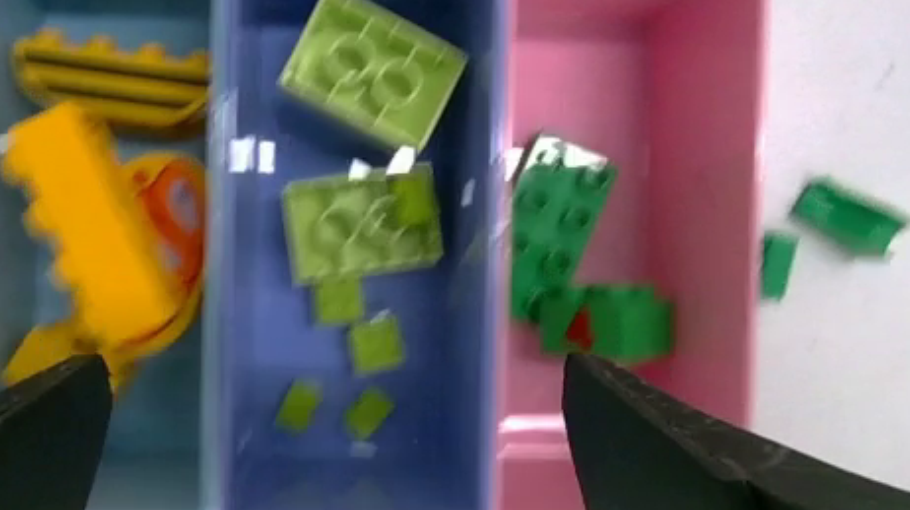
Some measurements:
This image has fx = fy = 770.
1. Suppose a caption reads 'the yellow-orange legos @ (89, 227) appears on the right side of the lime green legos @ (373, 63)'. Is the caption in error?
yes
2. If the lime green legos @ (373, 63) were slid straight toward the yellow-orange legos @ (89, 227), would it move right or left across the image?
left
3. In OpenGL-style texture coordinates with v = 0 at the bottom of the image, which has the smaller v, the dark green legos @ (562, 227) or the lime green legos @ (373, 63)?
the dark green legos
